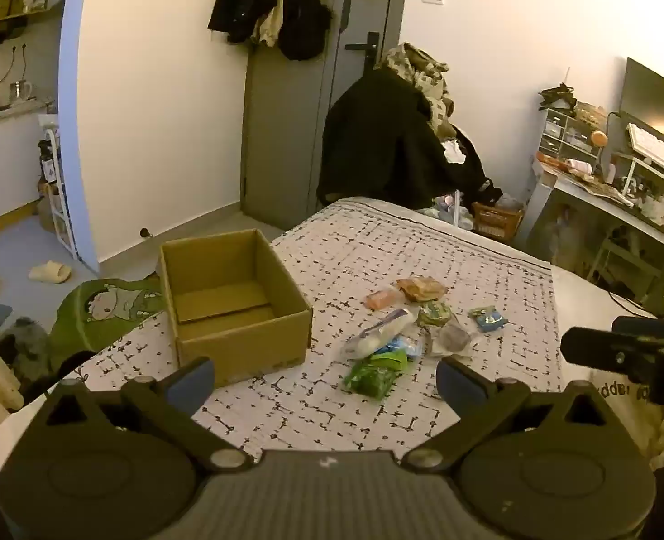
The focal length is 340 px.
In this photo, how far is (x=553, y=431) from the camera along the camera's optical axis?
6.0 centimetres

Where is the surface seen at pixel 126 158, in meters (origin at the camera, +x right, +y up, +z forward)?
(-0.844, 0.466, 1.146)

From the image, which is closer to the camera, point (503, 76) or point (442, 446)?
point (442, 446)

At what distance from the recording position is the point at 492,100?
3.462 feet

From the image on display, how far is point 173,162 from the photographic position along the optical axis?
137.5cm

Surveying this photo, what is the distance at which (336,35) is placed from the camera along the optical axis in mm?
1232

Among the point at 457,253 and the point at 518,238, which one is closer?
the point at 457,253

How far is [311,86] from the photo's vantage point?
1.407m

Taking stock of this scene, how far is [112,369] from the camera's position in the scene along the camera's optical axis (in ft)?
1.153

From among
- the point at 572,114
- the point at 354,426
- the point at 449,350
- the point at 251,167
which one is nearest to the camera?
the point at 354,426

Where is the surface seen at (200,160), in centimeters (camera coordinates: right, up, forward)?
(-64.6, 54.2, 151.3)

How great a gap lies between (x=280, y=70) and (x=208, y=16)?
1.522ft

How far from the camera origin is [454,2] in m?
0.940

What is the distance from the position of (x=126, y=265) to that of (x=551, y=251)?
5.626ft

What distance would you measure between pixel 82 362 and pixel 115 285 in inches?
20.27

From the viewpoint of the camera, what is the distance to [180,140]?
53.47 inches

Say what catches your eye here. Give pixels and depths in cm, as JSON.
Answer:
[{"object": "patterned bedspread", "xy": [375, 248], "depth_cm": 70.7}, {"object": "cluttered desk", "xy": [610, 190], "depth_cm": 69.5}, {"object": "brown pack", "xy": [422, 289], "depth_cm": 53.7}, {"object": "pink pack", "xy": [381, 300], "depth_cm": 54.5}, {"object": "small blue pack", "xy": [489, 319], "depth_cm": 50.0}, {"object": "long white pack", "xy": [380, 332], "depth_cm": 44.0}]

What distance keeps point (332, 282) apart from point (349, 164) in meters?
0.457
